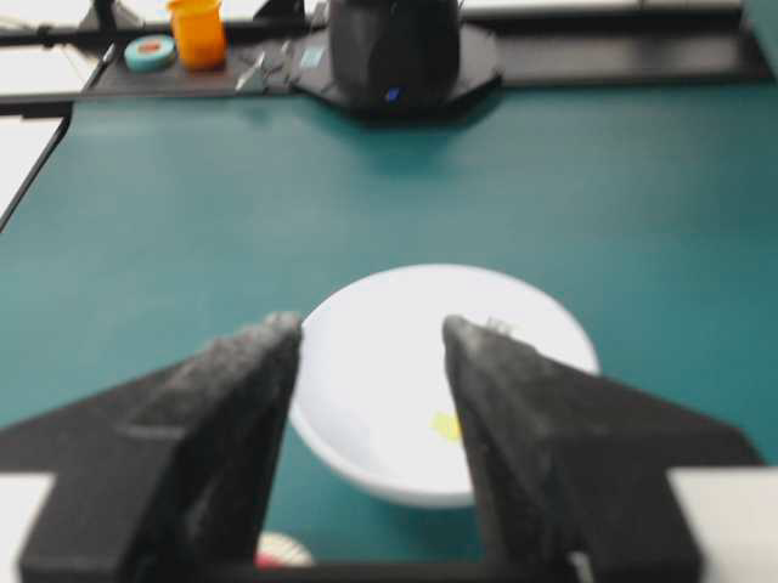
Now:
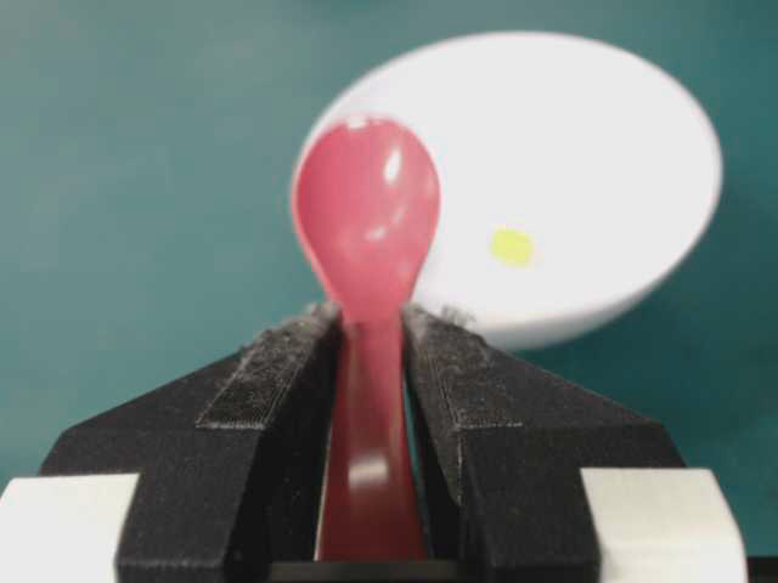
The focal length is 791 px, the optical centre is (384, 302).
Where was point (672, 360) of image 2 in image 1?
hidden
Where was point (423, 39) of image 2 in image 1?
[432, 238]
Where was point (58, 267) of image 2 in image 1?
[101, 366]
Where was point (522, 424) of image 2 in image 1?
on the gripper
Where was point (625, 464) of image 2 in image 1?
on the gripper
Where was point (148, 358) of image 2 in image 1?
hidden
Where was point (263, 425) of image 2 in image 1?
on the gripper
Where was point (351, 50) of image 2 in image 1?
[373, 235]
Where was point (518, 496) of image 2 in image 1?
on the gripper
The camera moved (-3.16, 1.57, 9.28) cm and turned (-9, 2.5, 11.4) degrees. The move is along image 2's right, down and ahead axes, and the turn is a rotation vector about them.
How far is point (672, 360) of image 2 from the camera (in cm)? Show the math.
Same point in image 1: hidden, so can't triangulate
Depth ≈ 30.4 cm
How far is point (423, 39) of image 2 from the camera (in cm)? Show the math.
Same point in image 1: (432, 238)
Lens distortion: small
With the camera's turn undone = (432, 238) rotated by (9, -2.5, -11.4) degrees = (372, 106)
Shift in y = 106 − 39 = 67 px
Pixels from centre = 106 − 302 = -196 px
Depth = (focal length × move down − pixels from centre × move ahead) ÷ shift = (791 × 1.57 − (-196) × 9.28) ÷ 67 = (1241.87 − (-1818.88)) ÷ 67 = 3060.75 ÷ 67 = 45.7 cm
